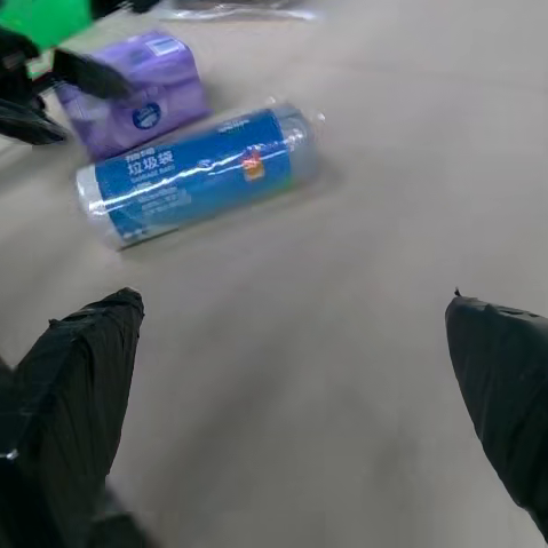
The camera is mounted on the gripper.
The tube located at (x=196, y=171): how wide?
5.6 cm
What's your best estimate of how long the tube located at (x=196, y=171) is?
15.3 cm
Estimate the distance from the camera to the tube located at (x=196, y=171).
27.4 cm
